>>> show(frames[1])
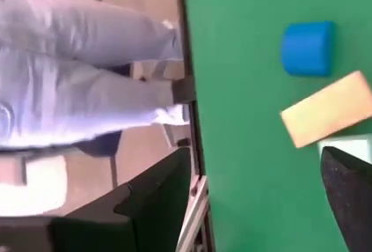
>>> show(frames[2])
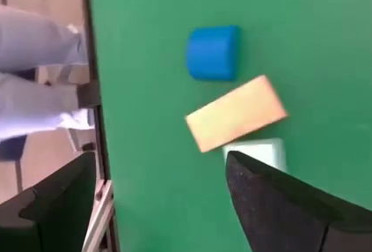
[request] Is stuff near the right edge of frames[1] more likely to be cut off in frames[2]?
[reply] no
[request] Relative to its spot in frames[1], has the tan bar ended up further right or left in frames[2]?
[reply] left
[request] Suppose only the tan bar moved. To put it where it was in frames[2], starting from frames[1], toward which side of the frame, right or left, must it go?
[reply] left
